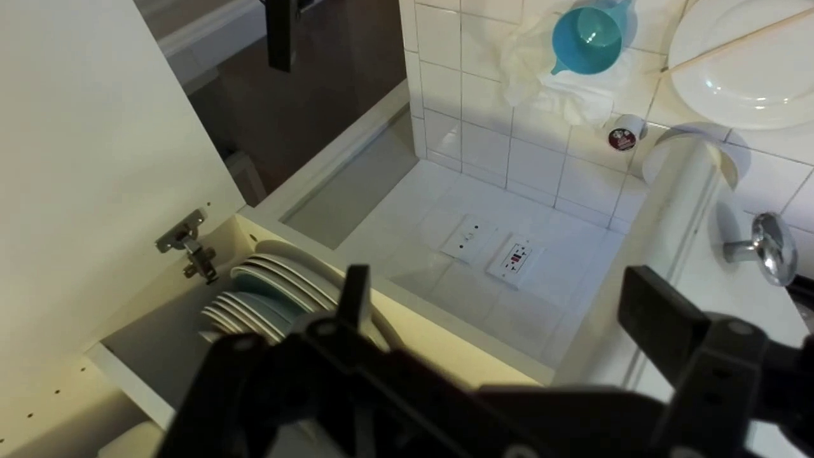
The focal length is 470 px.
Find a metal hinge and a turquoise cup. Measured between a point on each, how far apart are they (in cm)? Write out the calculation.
Metal hinge: at (179, 239), depth: about 59.0 cm
Turquoise cup: at (592, 27), depth: about 68.0 cm
Difference across the image: about 63.6 cm
Depth difference = 68.0 - 59.0 = 9.0 cm
Distance = sqrt(difference across the image^2 + depth difference^2) = sqrt(63.6^2 + 9.0^2) = 64.2 cm
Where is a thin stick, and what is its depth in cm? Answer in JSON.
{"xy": [739, 40], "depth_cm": 58.4}
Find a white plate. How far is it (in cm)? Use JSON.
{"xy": [747, 88], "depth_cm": 61.3}
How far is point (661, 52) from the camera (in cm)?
65.8
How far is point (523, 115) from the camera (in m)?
0.87
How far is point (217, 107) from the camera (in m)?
2.83
